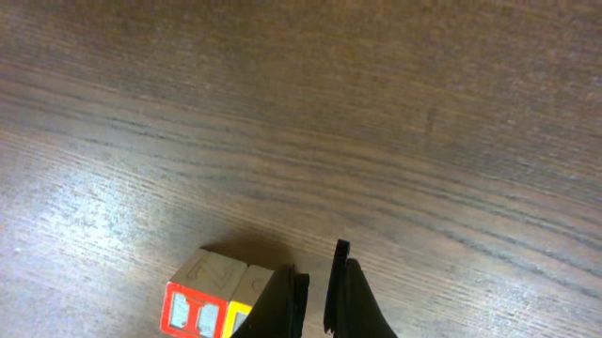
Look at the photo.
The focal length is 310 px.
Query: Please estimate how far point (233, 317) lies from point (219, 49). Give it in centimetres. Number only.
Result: 12.0
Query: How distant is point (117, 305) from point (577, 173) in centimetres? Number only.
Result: 24.9
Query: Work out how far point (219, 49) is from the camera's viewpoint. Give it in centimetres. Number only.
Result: 13.5
